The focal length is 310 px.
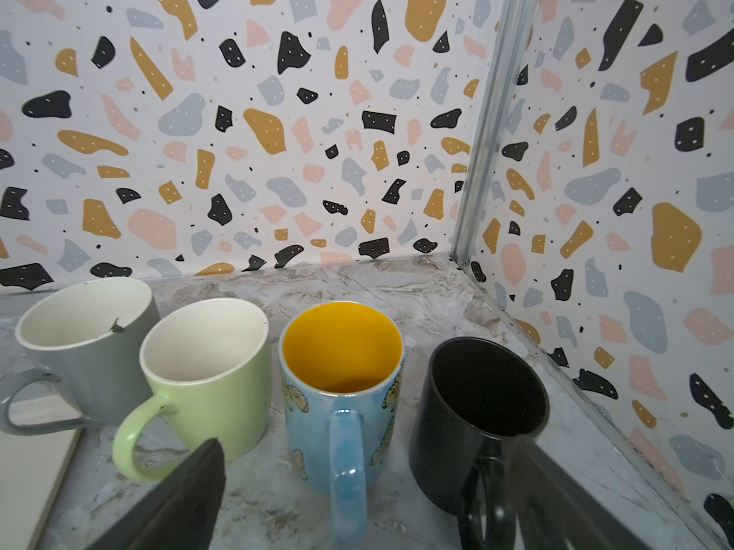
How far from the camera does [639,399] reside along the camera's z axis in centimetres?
33.5

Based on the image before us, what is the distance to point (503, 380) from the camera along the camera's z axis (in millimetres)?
248

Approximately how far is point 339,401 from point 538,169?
1.357 ft

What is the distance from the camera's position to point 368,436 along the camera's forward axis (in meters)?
0.198

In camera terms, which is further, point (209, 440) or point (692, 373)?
point (692, 373)

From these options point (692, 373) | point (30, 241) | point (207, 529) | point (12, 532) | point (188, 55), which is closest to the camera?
point (207, 529)

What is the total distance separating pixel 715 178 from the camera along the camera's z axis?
267 mm

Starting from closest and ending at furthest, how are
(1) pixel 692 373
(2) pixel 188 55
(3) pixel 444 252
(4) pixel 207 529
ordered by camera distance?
(4) pixel 207 529 → (1) pixel 692 373 → (2) pixel 188 55 → (3) pixel 444 252

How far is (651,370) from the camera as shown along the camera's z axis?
0.323 meters

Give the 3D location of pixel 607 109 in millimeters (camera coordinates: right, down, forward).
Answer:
(266, -170, 345)

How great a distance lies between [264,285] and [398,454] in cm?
27.9

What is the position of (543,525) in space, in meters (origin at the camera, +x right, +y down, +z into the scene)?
(0.045, 0.059, 0.080)

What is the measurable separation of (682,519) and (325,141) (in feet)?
1.671

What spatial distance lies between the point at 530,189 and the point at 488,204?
0.084 meters

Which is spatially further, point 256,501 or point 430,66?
point 430,66

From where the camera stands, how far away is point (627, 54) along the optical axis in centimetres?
32.2

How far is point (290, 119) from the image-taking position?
421mm

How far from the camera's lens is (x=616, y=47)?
1.085ft

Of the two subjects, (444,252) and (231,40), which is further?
(444,252)

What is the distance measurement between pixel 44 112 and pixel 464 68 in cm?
52.2

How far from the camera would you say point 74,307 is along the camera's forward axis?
0.844 feet

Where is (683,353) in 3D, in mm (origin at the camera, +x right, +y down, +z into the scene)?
(300, 70, 296)

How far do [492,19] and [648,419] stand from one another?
1.607 ft
